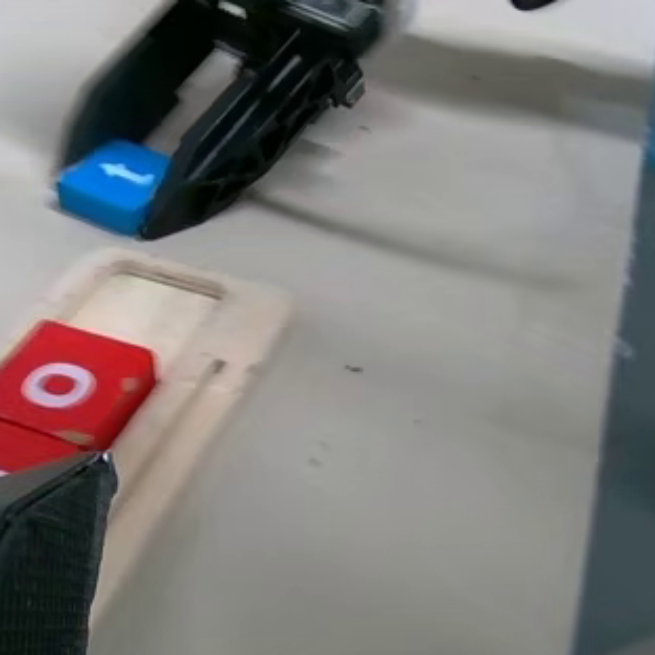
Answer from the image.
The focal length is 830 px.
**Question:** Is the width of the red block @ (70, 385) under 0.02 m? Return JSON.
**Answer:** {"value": false}

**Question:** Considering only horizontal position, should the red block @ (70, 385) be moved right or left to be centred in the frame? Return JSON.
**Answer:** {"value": "right"}

